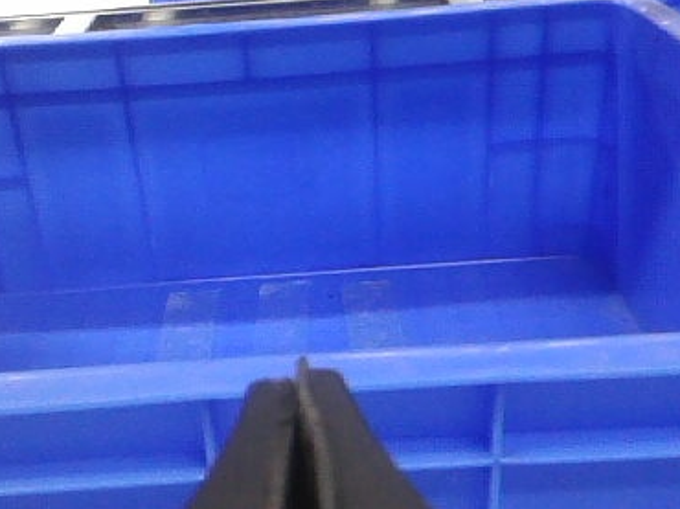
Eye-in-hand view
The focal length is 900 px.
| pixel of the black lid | no black lid in view |
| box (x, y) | (67, 395) |
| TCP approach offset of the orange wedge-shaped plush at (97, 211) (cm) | orange wedge-shaped plush not visible |
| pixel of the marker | not in the image |
